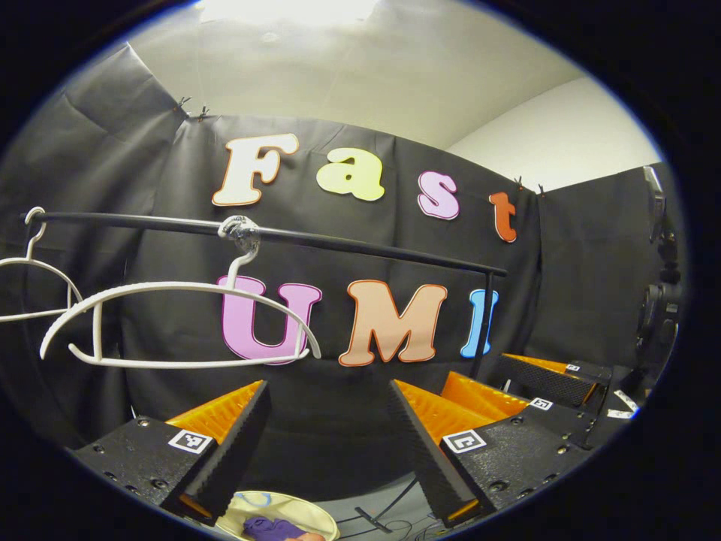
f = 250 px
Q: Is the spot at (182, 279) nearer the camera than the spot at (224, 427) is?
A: No.
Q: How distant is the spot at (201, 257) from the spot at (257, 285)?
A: Approximately 193mm.
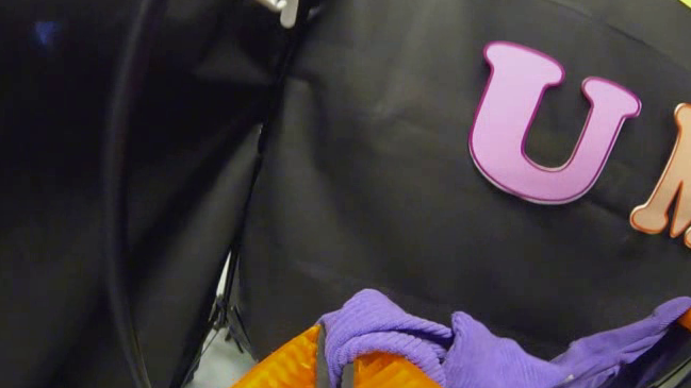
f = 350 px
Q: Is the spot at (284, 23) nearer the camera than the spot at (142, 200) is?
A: Yes.
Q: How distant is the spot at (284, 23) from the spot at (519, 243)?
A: Approximately 541mm.
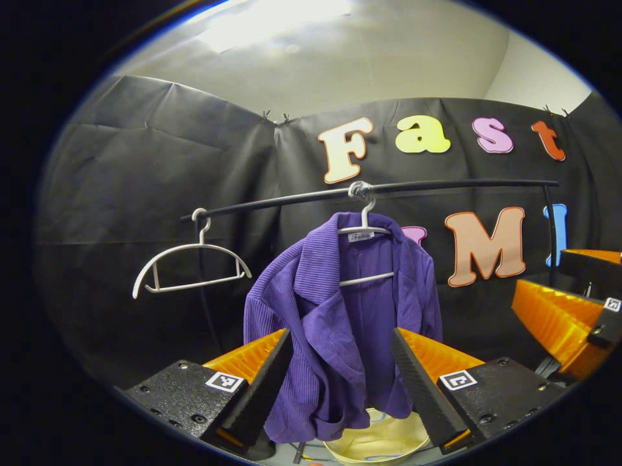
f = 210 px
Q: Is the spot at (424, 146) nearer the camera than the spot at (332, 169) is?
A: Yes.
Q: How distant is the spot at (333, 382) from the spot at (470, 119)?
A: Approximately 1017mm.
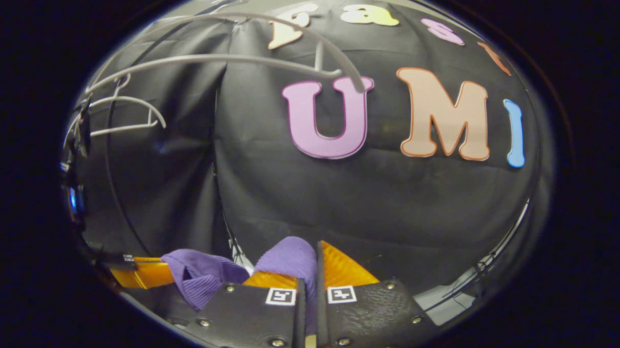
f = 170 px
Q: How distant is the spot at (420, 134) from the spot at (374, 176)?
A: Approximately 197mm.
